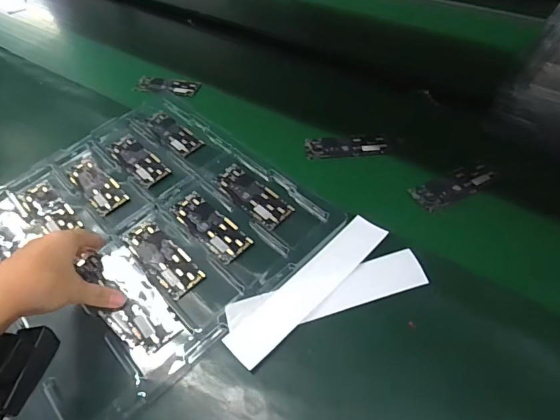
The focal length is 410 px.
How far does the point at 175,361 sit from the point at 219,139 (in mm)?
324

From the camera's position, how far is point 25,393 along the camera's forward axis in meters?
0.325

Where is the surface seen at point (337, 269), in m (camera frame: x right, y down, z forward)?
(0.064, 0.066, 0.456)

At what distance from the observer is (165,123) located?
652 millimetres

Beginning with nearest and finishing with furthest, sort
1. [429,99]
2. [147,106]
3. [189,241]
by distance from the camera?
[189,241] → [147,106] → [429,99]

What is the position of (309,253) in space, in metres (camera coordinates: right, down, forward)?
(0.033, 0.050, 0.471)

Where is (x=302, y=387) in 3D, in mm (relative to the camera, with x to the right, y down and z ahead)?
(21, 169, 390)

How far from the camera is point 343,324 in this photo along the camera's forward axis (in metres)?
0.423

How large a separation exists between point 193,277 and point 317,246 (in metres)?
0.149

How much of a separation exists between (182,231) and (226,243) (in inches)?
2.46

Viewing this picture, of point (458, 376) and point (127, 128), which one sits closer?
point (458, 376)

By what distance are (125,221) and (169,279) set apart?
11.5 cm

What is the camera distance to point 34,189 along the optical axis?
0.591 metres

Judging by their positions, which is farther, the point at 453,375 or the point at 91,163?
the point at 91,163

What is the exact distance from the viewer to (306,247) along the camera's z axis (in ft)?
1.563

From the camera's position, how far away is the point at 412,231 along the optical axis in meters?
0.734

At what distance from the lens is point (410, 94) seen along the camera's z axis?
1046mm

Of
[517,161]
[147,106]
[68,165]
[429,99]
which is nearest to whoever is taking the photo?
[68,165]

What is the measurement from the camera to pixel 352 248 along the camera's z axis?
0.470 m

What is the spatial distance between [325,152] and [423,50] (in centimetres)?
58.3

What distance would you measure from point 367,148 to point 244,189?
0.627 feet

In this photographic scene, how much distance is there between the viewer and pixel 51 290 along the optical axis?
36.6cm

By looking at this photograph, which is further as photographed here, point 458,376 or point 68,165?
point 68,165
